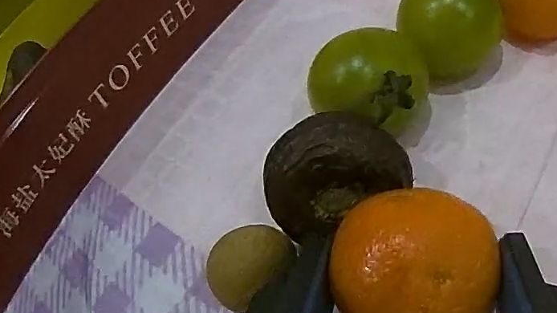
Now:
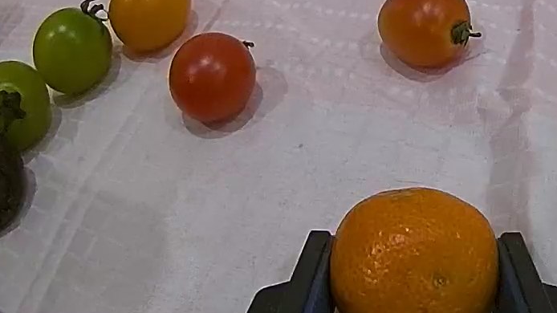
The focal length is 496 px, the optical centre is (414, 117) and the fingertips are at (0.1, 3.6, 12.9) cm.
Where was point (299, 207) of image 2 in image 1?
out of view
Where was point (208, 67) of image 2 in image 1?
out of view
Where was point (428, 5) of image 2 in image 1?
out of view
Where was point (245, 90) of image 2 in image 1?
out of view
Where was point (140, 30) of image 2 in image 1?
[538, 17]
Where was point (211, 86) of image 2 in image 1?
out of view
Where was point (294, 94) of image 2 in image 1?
out of view
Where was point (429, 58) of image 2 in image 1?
out of view
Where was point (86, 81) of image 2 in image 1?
[465, 66]
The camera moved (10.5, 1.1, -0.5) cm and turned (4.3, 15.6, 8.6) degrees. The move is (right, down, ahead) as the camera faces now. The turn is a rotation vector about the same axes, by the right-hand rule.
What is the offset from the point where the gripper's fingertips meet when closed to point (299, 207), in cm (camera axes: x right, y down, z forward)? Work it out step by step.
Match in image 1: out of view, so can't triangulate
Estimated depth ≈ 14.4 cm
Right of the camera = (x - centre x) × depth / focal length = (299 - 414) × 14.4 / 496 = -3.3 cm
Down from the camera = (y - centre y) × depth / focal length = (207 - 117) × 14.4 / 496 = 2.6 cm
Offset = (right, down, depth) - fingertips = (-3.3, 2.6, 14.4) - (0.1, 3.6, 12.9) = (-3.4, -1.0, 1.5) cm
If I closed now, would that point be between the fingertips? no
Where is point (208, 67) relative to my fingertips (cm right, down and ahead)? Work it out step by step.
Match in image 1: out of view, so can't triangulate
Estimated depth ≈ 15.1 cm
Right of the camera ≈ -6.7 cm
Down from the camera ≈ -1.7 cm
Offset = (right, down, depth) - fingertips = (-6.7, -1.7, 15.1) - (0.1, 3.6, 12.9) = (-6.8, -5.3, 2.2) cm
If I closed now, would that point be between the fingertips? no
